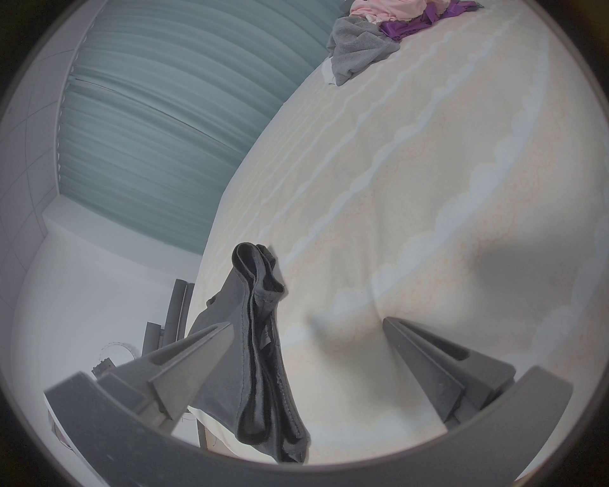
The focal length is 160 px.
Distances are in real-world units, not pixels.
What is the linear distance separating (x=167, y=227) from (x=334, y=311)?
8.068 ft

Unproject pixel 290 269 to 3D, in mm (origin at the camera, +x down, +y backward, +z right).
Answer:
(24, -159, -13)

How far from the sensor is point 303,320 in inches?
4.80

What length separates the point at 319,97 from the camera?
1.051 ft

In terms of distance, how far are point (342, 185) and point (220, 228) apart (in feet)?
1.91

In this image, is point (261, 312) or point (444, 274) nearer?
point (444, 274)

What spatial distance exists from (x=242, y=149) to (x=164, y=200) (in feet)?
3.65

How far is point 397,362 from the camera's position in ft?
0.21

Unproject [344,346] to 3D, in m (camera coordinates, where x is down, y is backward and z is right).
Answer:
(0.062, -0.088, 0.024)

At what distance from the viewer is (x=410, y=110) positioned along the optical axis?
105 mm

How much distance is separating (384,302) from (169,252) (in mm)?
2657

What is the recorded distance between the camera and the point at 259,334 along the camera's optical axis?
147 millimetres

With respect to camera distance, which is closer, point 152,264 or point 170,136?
point 170,136

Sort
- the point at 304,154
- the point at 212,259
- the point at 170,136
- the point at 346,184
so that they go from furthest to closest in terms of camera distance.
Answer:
the point at 170,136
the point at 212,259
the point at 304,154
the point at 346,184

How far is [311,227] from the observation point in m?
0.16

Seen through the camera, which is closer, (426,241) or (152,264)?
(426,241)

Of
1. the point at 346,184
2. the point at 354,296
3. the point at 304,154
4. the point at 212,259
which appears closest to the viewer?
the point at 354,296

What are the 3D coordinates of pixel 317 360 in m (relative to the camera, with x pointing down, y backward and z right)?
(0.079, -0.097, 0.009)

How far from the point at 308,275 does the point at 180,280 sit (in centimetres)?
244.1

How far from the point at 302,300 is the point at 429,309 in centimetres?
9.3

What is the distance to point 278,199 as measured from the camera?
245 millimetres

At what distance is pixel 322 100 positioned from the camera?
11.49 inches

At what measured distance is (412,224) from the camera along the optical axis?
0.273ft
